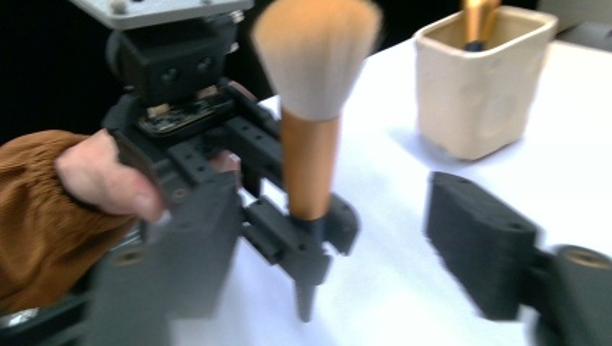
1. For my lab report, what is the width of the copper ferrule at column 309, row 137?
0.7 inches
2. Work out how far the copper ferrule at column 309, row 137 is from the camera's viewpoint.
4.0 inches
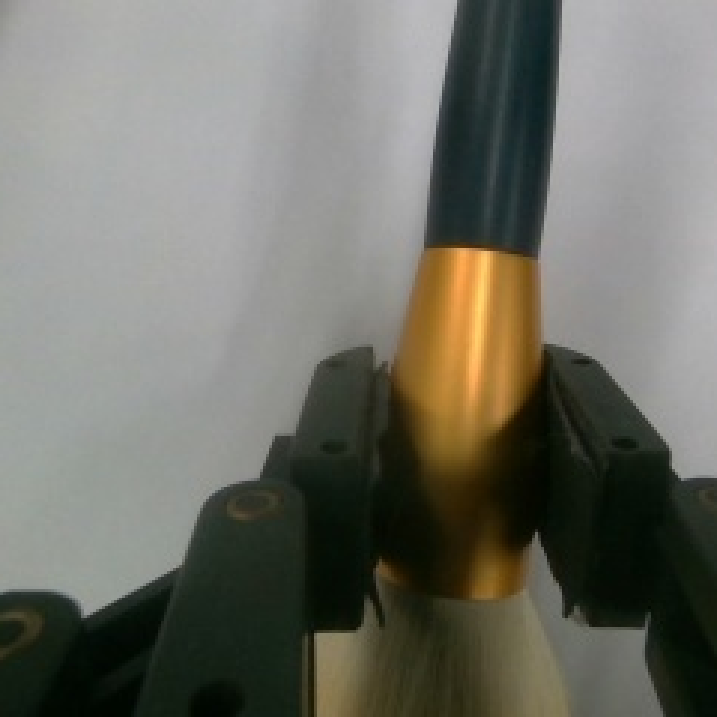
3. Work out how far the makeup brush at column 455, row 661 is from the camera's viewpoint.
3.1 inches
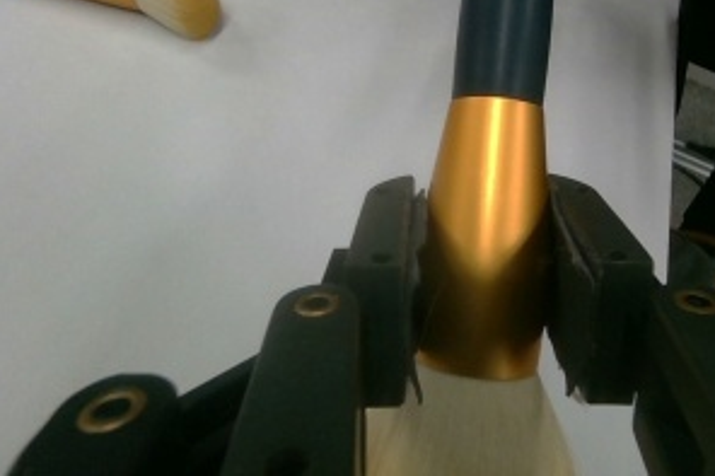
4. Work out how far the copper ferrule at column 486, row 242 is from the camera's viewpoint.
2.9 inches
